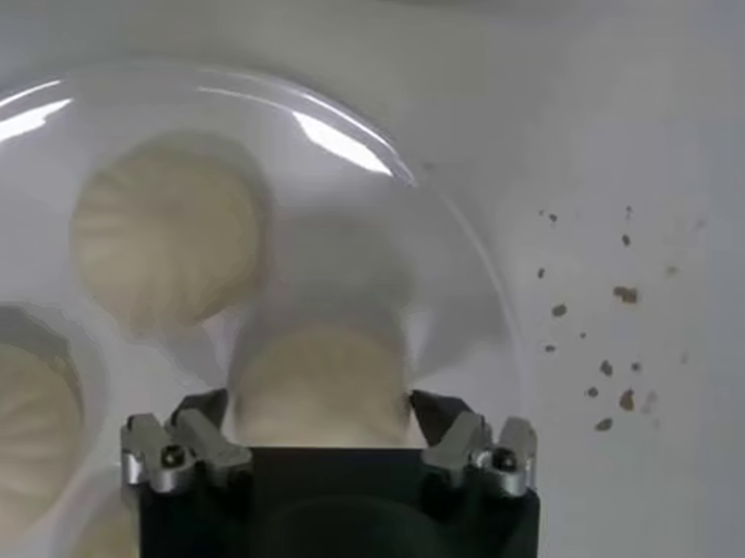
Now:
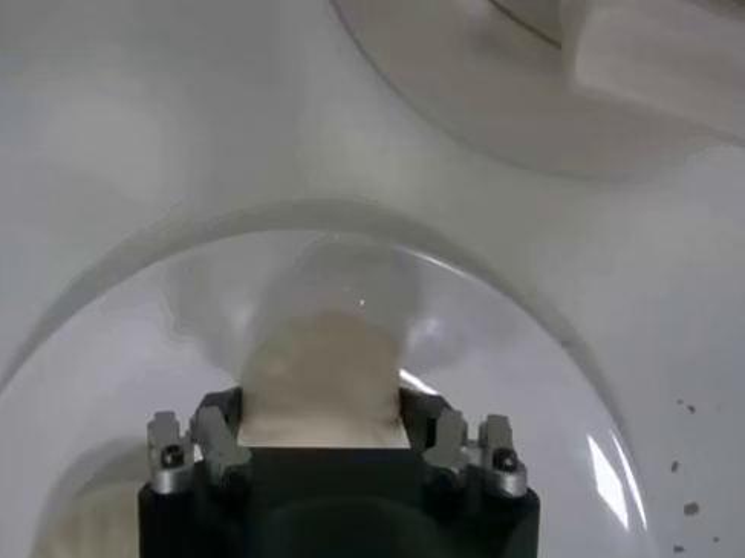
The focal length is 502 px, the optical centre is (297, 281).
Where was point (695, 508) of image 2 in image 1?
[562, 309]
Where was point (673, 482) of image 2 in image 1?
[540, 287]
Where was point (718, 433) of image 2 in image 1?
[579, 237]
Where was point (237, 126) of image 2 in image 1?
out of view
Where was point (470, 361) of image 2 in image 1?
[324, 186]
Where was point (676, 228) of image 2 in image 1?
[525, 44]
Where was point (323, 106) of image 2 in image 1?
out of view
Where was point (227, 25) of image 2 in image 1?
out of view
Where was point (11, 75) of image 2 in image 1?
out of view
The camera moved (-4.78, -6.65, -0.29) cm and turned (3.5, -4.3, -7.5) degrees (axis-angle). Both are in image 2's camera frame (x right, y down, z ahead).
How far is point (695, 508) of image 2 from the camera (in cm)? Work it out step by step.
In image 1: (562, 309)
Lens distortion: small
Without the rotation = (562, 309) rotated by (-3.5, 4.3, 7.5) degrees = (606, 381)
Disparity in y = 381 - 508 = -127 px
Pixels from centre = 381 - 281 = 100 px
Depth = (focal length × move down - pixels from centre × move ahead) / disparity = (502 × (-6.65) - 100 × (-0.29)) / (-127) = (-3338.3 - (-29)) / (-127) = -3309.3 / (-127) = 26.1 cm
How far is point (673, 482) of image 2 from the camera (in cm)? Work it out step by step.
In image 1: (540, 287)
Lens distortion: small
Without the rotation = (540, 287) rotated by (-3.5, 4.3, 7.5) degrees = (584, 354)
Disparity in y = 354 - 482 = -128 px
Pixels from centre = 354 - 281 = 73 px
Depth = (focal length × move down - pixels from centre × move ahead) / disparity = (502 × (-6.65) - 73 × (-0.29)) / (-128) = (-3338.3 - (-21.17)) / (-128) = -3317.13 / (-128) = 25.9 cm
